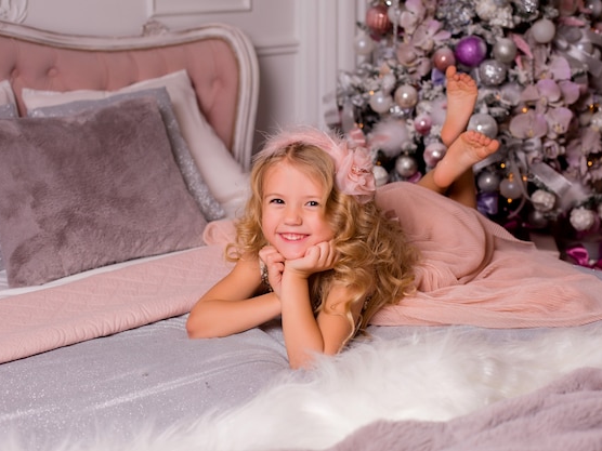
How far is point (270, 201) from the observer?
1.87m

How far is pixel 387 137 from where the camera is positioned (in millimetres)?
3309

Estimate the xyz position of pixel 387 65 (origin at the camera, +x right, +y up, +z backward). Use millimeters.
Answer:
(307, 572, -3363)

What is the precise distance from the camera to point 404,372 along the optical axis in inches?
61.7

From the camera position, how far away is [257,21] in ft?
12.0

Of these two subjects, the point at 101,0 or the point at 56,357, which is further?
the point at 101,0

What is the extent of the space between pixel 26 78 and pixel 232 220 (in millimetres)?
829

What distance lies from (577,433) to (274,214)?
2.48ft

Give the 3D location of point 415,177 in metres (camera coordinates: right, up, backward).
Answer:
(0.41, 0.17, -3.36)

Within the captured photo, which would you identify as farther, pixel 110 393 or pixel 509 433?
pixel 110 393

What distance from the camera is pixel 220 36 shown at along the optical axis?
332cm

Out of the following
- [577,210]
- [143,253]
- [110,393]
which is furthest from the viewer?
[577,210]

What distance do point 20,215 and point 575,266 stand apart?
1.38m

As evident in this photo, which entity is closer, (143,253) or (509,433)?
(509,433)

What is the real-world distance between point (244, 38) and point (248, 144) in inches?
14.8

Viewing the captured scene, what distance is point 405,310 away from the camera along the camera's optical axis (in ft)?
6.57

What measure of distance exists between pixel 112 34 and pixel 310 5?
91 cm

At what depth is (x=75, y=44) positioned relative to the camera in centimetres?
300

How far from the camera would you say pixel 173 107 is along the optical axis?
2.97 meters

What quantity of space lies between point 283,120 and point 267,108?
108 mm

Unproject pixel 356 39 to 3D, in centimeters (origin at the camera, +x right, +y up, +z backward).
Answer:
(21, 71, -360)

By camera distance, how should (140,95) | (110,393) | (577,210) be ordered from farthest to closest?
(577,210), (140,95), (110,393)

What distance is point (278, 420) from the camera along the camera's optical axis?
1.45 m
